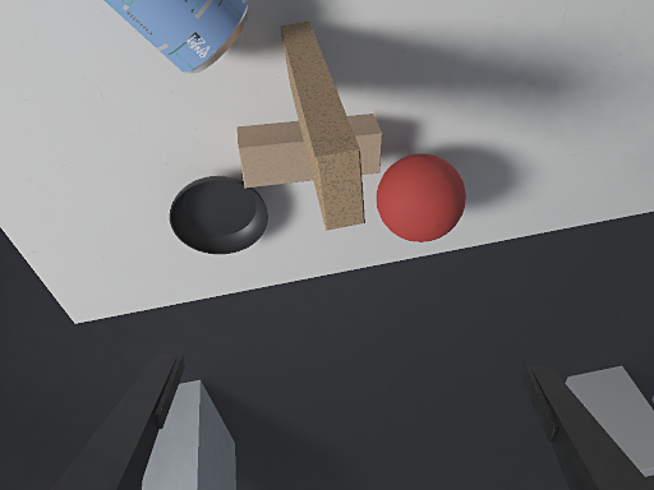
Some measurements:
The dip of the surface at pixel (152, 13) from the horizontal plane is 16°.
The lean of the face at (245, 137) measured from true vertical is 0°.
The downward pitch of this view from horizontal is 46°.
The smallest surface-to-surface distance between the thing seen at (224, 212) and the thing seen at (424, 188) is 84 millimeters.
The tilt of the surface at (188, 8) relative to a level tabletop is 16°.
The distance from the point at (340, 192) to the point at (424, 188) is 146 millimeters.
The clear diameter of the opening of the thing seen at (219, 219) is 71 millimeters.
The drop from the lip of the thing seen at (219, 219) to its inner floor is 14 millimeters.
